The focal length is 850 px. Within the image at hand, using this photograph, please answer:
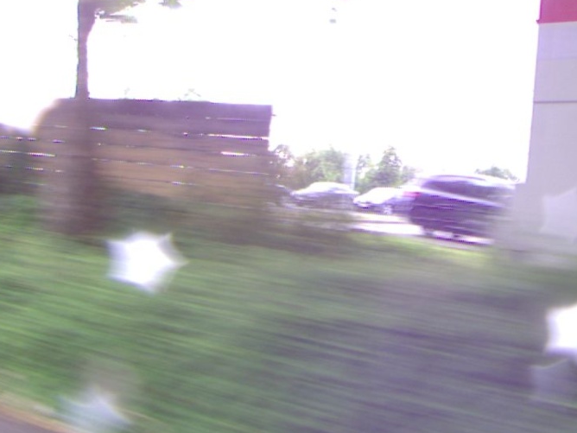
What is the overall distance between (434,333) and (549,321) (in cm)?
61

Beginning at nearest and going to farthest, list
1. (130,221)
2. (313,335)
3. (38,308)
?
(313,335), (38,308), (130,221)

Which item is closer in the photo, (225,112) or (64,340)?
(64,340)

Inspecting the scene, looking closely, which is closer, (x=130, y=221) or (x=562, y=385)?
(x=562, y=385)

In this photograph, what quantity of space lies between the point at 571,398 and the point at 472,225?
7895 millimetres

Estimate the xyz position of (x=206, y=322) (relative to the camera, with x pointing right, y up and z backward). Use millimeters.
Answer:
(-526, -689, -5794)

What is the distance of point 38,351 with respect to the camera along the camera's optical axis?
603cm

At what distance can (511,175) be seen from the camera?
547 inches

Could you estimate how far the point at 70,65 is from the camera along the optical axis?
10.0 m

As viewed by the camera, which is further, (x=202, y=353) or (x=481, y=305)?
(x=202, y=353)

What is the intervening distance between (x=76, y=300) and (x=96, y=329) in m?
0.50

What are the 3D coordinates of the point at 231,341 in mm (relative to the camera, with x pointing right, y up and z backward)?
(-326, -719, -5141)

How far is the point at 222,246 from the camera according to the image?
26.4 feet

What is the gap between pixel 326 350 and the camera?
4.86m

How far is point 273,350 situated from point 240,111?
8148 millimetres

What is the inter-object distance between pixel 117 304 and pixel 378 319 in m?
2.21

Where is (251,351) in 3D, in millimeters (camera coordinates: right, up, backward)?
(-200, -761, -5036)

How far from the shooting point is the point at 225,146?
13025 mm

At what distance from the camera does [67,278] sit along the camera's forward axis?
722 cm

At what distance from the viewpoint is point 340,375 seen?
4.64m

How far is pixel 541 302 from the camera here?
184 inches

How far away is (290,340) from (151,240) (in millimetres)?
7024

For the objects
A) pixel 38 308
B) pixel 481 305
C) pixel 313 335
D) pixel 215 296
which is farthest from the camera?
pixel 38 308
